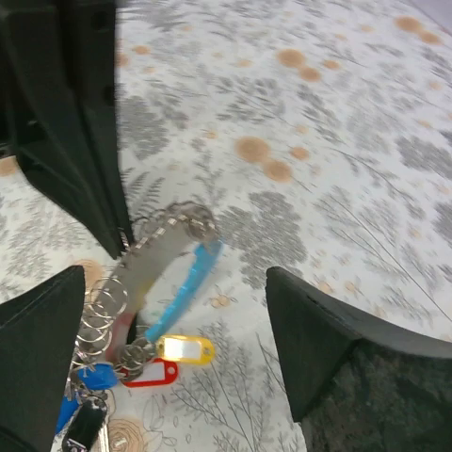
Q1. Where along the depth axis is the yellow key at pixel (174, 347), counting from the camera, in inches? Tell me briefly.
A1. In this image, the depth of the yellow key at pixel (174, 347) is roughly 11.9 in.

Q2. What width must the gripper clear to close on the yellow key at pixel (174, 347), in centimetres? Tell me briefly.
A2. The true width of the yellow key at pixel (174, 347) is 2.2 cm.

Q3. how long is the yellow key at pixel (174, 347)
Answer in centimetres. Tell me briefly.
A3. From one end to the other, the yellow key at pixel (174, 347) is roughly 5.0 cm.

